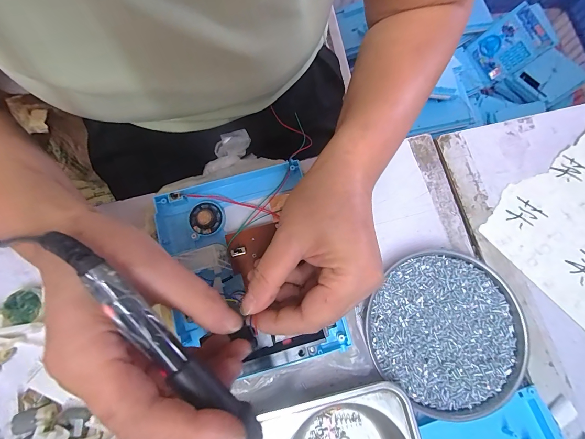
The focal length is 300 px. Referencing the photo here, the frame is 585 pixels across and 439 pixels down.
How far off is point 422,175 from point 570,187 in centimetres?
15.3

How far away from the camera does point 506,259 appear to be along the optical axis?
29.0cm

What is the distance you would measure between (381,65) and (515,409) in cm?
31.7

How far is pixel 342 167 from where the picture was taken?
0.196 m

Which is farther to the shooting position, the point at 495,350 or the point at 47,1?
the point at 495,350

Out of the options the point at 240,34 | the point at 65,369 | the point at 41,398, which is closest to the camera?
the point at 65,369

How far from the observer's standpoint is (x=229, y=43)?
8.31 inches

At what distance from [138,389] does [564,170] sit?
1.368 feet

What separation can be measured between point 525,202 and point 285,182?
246 mm

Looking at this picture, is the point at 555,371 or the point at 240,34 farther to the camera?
the point at 555,371

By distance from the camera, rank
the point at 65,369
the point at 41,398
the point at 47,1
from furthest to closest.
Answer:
the point at 41,398 > the point at 47,1 > the point at 65,369

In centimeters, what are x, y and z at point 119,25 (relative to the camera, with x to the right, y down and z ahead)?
(-10.7, -12.0, 18.3)

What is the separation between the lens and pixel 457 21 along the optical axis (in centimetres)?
25.9

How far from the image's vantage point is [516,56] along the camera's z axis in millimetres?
778

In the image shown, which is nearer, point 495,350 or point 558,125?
point 495,350

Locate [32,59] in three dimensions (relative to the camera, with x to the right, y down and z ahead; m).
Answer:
(-0.161, -0.099, 0.184)

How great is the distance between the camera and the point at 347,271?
6.60 inches

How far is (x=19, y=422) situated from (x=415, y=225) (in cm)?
38.9

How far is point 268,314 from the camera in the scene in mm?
187

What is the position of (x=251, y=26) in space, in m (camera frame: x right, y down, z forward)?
(-0.028, -0.134, 0.206)

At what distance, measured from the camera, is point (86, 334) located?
0.418 ft

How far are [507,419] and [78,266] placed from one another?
0.345m

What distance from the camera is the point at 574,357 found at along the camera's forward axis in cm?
27.0
